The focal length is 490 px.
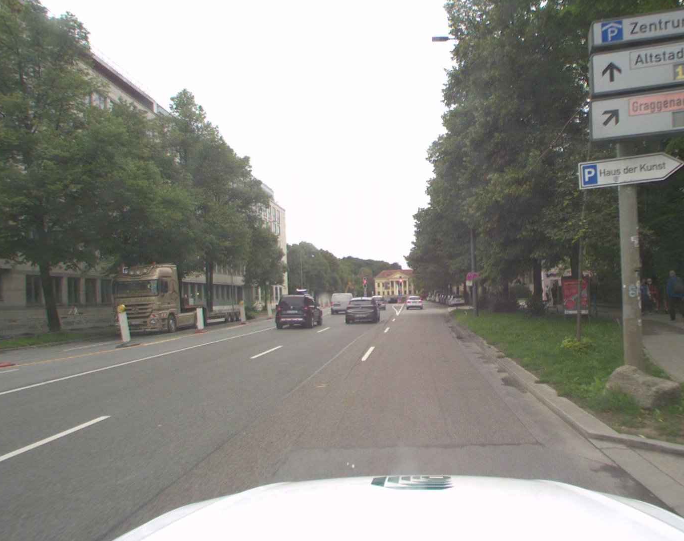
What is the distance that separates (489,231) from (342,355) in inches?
259

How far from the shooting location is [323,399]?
7249 mm

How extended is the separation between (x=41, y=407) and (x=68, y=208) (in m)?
20.9

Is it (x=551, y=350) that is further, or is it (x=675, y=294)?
(x=675, y=294)

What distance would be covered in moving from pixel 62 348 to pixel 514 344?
18.0 meters

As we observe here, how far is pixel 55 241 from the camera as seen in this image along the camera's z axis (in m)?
26.0

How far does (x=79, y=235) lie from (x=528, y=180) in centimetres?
2340

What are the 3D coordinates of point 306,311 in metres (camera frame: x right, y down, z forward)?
(-1.51, 1.93, 23.26)

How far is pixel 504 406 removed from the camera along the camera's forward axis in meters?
6.35

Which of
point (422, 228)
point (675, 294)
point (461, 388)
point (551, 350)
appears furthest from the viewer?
point (422, 228)

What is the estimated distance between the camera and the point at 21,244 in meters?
25.9

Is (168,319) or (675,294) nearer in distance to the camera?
(675,294)

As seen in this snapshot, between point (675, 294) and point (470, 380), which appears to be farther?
point (675, 294)

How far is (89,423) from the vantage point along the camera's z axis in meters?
6.41

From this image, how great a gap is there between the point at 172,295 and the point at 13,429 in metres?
22.6

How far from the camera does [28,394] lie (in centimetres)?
871

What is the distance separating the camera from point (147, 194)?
24.9m

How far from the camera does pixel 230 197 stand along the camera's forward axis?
157 ft

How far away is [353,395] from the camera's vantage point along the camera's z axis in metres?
7.49

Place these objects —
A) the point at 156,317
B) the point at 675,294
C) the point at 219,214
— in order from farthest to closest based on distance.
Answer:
the point at 219,214 → the point at 156,317 → the point at 675,294

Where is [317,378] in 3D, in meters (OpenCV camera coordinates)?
(-0.39, 2.00, 9.20)

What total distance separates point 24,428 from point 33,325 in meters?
30.8

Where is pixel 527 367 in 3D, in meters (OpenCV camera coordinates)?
(3.47, 1.77, 8.55)
